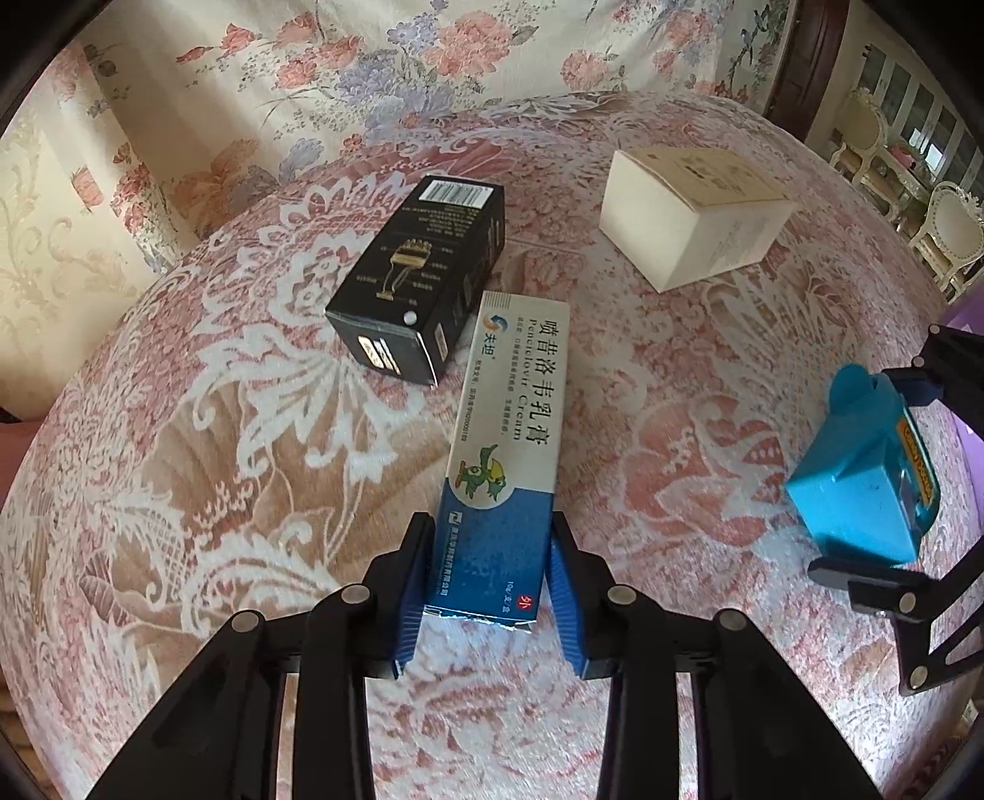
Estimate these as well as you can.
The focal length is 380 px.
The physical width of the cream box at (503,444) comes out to 0.03 metres.
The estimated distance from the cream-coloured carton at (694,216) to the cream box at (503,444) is 0.11 metres.
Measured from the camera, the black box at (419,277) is 0.12 metres away.
